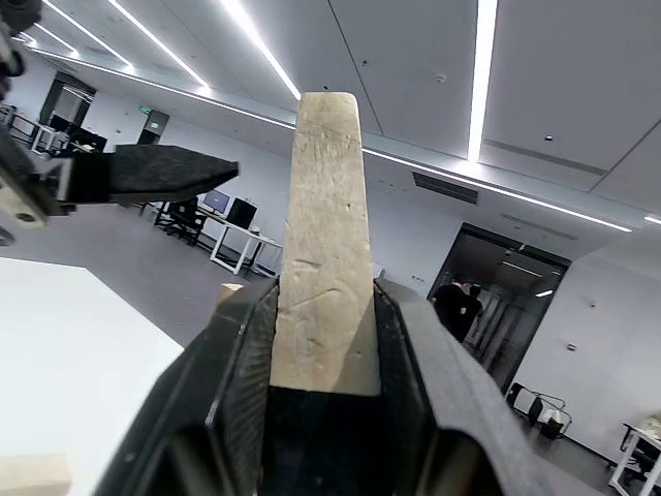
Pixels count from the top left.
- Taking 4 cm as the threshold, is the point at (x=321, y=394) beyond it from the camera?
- yep
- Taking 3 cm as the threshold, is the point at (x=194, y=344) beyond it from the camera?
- yep
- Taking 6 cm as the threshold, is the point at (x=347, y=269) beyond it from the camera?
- yep
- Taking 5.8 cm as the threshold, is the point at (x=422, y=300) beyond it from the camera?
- yep
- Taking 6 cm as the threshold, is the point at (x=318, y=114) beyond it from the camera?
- yep
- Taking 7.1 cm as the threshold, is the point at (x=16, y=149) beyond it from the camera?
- yep
